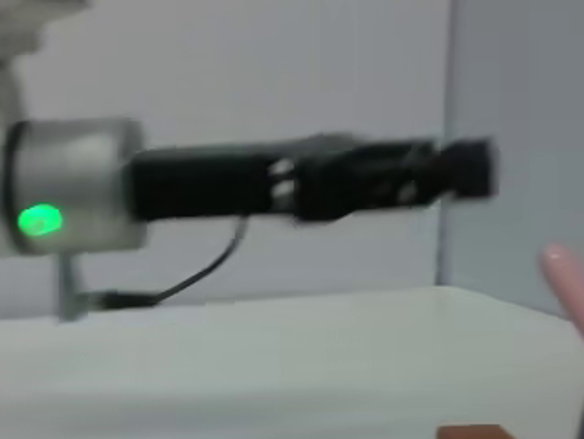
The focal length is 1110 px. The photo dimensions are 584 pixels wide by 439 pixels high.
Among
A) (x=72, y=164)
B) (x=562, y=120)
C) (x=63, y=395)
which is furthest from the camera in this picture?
(x=562, y=120)

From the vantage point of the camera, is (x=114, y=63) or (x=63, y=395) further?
(x=114, y=63)

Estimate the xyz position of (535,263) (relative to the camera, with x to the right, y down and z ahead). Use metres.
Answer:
(0.196, 0.036, 0.893)

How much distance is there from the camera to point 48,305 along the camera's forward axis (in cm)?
86.6

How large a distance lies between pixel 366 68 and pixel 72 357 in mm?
374

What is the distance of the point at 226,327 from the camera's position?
0.819 m

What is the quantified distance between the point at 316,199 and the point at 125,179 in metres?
0.084

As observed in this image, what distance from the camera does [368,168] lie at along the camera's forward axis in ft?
1.568

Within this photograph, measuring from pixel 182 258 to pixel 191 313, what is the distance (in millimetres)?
57

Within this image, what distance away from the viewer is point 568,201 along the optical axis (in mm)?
856

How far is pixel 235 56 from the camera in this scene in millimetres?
902

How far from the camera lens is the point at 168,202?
489 millimetres

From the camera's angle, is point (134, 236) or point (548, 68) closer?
point (134, 236)

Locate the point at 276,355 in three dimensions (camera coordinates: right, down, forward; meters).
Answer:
(-0.010, 0.091, 0.735)

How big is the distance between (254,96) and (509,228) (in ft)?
0.777

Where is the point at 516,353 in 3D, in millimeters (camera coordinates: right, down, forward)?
(154, 91, 753)

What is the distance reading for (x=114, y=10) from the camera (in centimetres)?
85.9

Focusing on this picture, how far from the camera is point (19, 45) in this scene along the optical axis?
0.498 metres

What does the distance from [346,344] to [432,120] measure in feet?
0.927

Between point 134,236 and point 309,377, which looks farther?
point 309,377

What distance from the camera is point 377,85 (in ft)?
3.137

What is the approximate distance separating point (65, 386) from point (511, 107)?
44.7 cm

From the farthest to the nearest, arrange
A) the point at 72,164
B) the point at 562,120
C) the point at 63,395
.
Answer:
the point at 562,120 > the point at 63,395 > the point at 72,164
